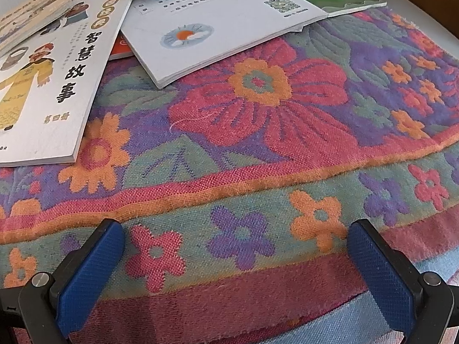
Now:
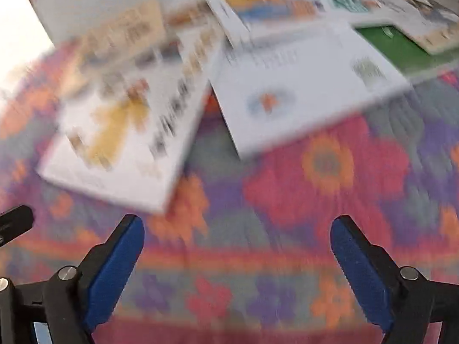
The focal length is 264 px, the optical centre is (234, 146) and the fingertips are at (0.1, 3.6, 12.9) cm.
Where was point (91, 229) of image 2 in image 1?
out of view
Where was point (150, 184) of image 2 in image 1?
[59, 134]
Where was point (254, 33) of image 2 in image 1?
out of view
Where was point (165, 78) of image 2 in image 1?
[71, 35]
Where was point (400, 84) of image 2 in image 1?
[316, 11]
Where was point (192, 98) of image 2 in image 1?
[102, 45]
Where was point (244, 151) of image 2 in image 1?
[162, 79]
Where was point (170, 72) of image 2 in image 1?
[76, 29]
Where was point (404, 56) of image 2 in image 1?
out of view
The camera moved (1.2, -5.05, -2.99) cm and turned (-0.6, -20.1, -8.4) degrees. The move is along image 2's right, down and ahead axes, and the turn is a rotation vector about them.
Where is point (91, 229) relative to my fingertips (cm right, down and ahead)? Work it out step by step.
Match in image 1: out of view, so can't triangulate
Depth by eye ≈ 17.9 cm
Right of the camera ≈ -11.3 cm
Down from the camera ≈ 6.6 cm
From the fingertips = (right, down, depth) − fingertips = (-11.3, 6.6, 17.9) − (0.1, 3.6, 12.9) = (-11.4, 3.0, 5.0) cm
Would closing now pinch that exact spot? no
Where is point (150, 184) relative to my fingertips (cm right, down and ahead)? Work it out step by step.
Match in image 1: (59, 134)
Lens distortion: too large to triangulate
Depth by eye ≈ 19.0 cm
Right of the camera ≈ -6.3 cm
Down from the camera ≈ 2.8 cm
From the fingertips = (right, down, depth) − fingertips = (-6.3, 2.8, 19.0) − (0.1, 3.6, 12.9) = (-6.4, -0.8, 6.1) cm
Would closing now pinch that exact spot? no
